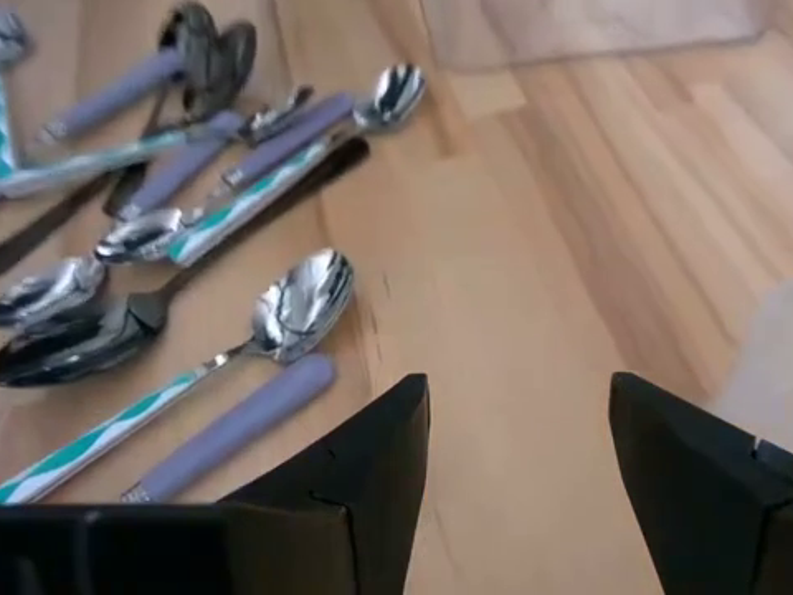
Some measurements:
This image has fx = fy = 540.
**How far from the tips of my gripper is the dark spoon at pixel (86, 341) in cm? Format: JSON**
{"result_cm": 21.9}

